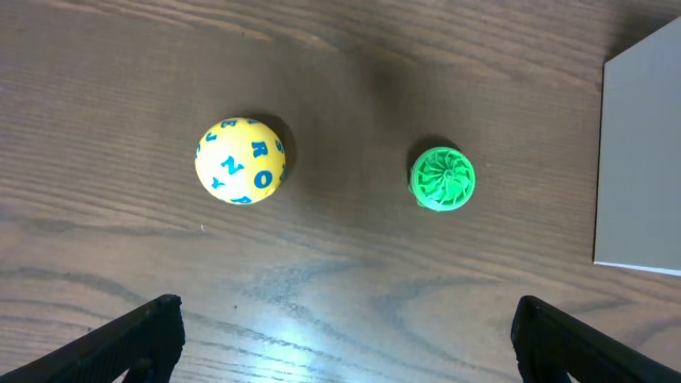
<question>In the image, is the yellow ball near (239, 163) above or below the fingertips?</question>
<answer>The yellow ball near (239, 163) appears above the fingertips in the image.</answer>
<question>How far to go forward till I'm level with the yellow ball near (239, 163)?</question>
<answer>Something like 149 millimeters.</answer>
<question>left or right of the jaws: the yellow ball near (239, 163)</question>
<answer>Confirmed: left.</answer>
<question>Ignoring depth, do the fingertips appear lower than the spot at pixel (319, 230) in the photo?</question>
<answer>Yes.</answer>
